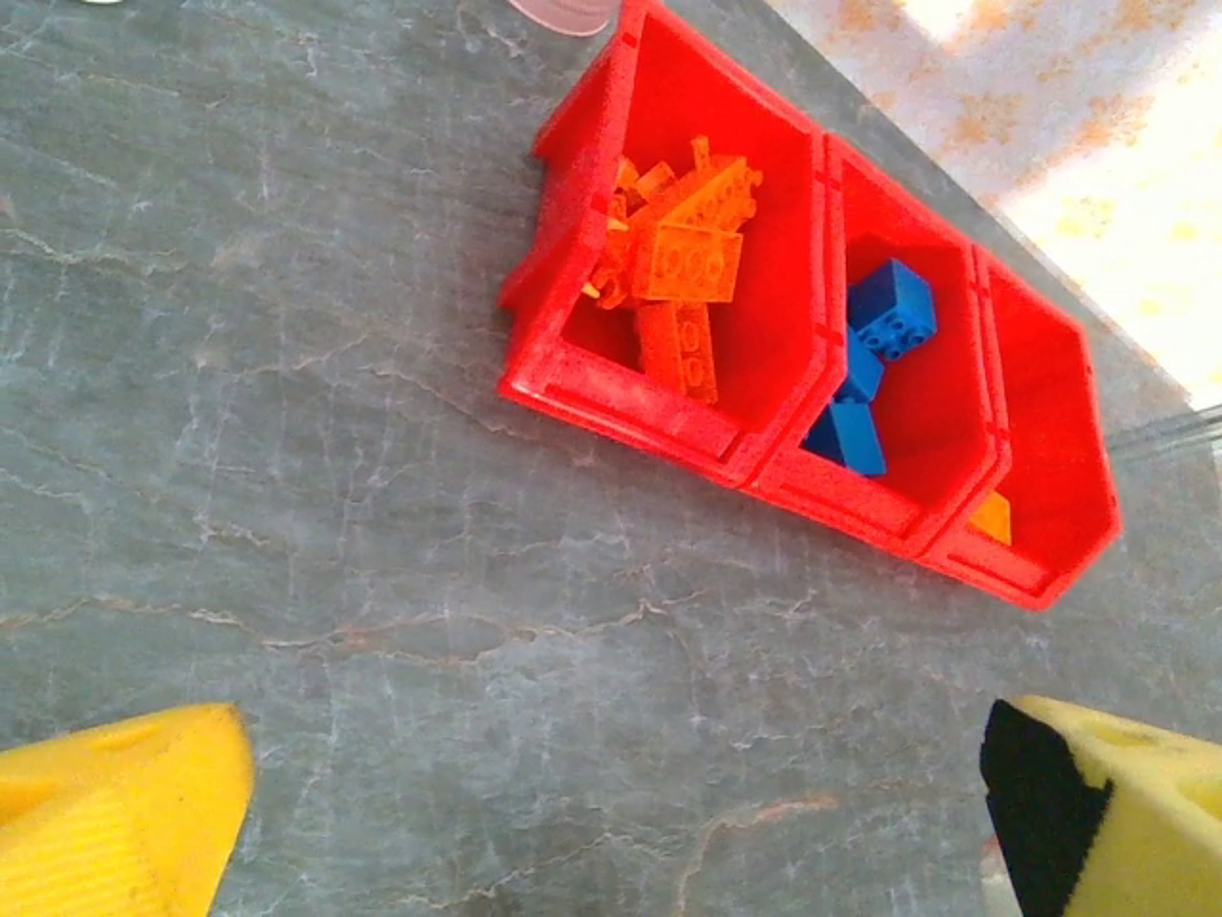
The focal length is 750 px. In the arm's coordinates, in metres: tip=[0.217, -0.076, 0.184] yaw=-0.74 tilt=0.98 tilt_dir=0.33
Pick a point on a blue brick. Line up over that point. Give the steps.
Blue brick: pixel (892, 319)
Going straight down, the gripper lands at: (284, 743)
Offset right in the image ~ 0.264 m
Offset up in the image ~ 0.209 m
Image right, in the arm's axes = (cos(yaw), sin(yaw)) = (cos(-0.74), sin(-0.74)) = (0.738, -0.674)
Image up, in the arm's axes = (-sin(yaw), cos(yaw)) = (0.674, 0.738)
Move = offset right * image right + offset up * image up = 0.264 * (0.738, -0.674) + 0.209 * (0.674, 0.738) = (0.336, -0.024) m
New position = tip + move = (0.217, -0.076) + (0.336, -0.024) = (0.553, -0.100) m
Distance to move = sqrt(0.336**2 + (-0.024)**2) = 0.337 m
Lined up before moving (within 0.02 m)? 0.337 >= 0.02, so no
